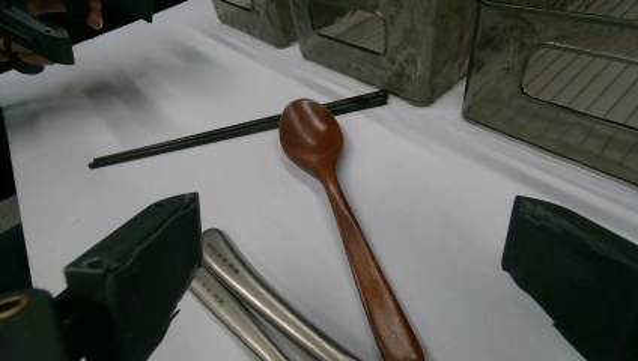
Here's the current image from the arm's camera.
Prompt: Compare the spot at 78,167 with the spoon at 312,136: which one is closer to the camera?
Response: the spoon at 312,136

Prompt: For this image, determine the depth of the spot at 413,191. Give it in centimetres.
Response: 18.6cm

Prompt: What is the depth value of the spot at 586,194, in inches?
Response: 6.5in

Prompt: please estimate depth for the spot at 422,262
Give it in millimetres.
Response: 156mm

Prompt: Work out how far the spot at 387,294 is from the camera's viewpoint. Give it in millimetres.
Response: 144mm

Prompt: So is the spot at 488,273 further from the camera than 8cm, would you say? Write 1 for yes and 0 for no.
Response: 1

